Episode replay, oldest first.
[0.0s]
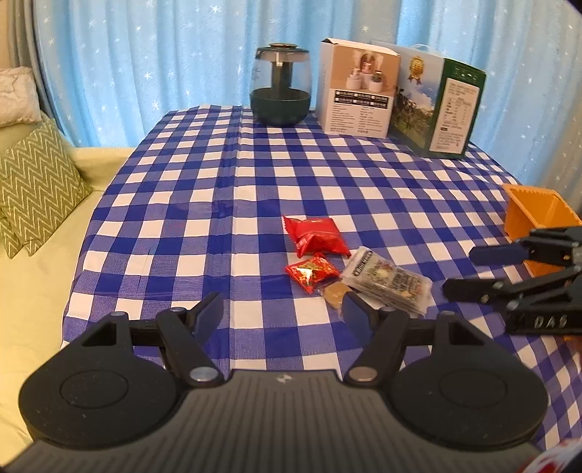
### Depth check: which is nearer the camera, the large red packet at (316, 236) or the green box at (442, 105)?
The large red packet

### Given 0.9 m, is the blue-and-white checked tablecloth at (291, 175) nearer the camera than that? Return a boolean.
True

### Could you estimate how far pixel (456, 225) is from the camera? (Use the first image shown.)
Approx. 0.32 m

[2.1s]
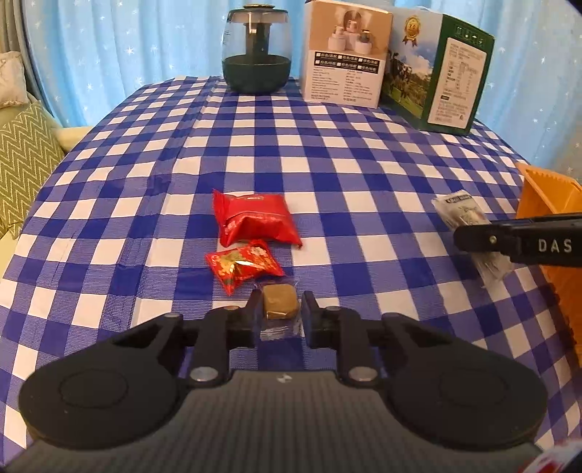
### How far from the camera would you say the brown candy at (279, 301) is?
Approx. 0.15 m

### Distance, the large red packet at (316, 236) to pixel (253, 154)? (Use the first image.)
Approx. 0.22 m

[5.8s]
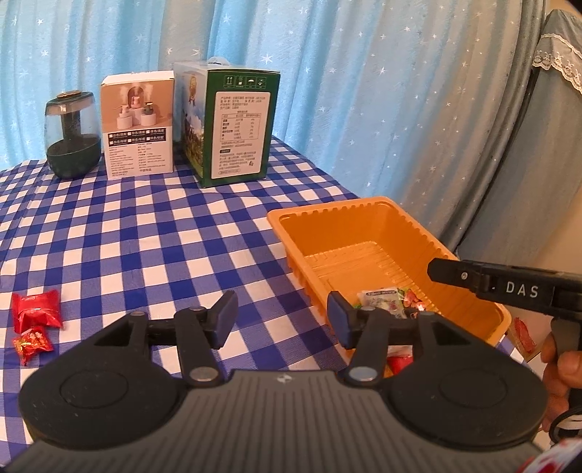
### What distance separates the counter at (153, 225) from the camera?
Approx. 0.35 m

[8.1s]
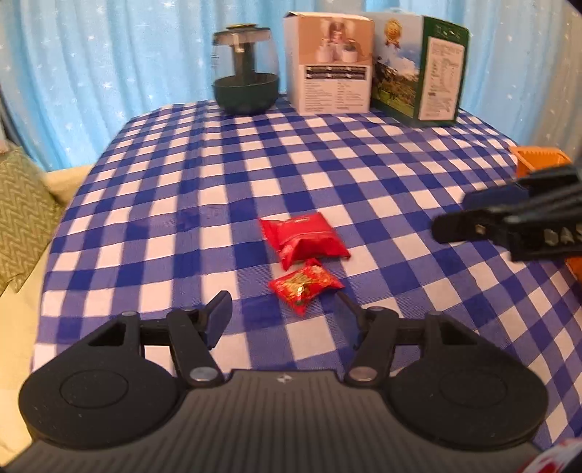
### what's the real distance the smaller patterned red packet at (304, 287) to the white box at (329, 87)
Approx. 0.38 m

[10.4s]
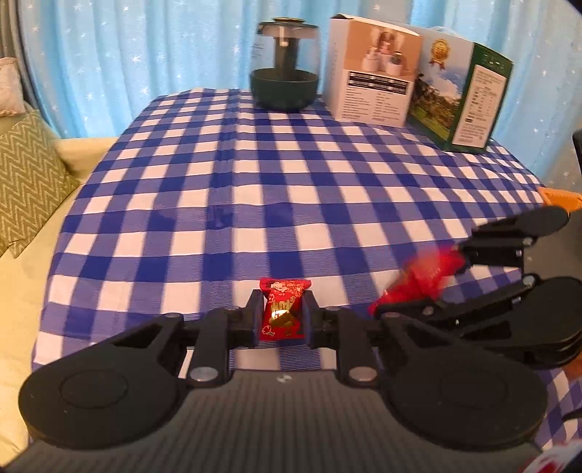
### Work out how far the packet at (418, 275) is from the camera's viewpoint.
Approx. 0.15 m

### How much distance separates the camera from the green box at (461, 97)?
Approx. 0.32 m

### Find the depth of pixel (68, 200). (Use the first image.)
Approx. 0.77 m

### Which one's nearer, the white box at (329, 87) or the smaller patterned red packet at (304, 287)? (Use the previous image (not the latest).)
The smaller patterned red packet

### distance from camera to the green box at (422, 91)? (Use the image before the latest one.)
Approx. 0.36 m

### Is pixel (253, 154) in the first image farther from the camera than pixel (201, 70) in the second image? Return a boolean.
False

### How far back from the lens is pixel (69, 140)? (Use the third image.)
Approx. 0.39 m

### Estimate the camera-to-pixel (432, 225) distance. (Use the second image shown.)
Approx. 0.23 m

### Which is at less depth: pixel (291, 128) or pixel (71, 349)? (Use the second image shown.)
Pixel (71, 349)

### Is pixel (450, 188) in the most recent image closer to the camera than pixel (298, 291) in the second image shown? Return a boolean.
False

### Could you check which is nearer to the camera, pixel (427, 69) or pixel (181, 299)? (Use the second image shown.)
Pixel (181, 299)

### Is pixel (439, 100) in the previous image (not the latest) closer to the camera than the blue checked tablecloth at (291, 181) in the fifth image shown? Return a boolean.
False

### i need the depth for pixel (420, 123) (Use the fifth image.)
Approx. 0.44 m

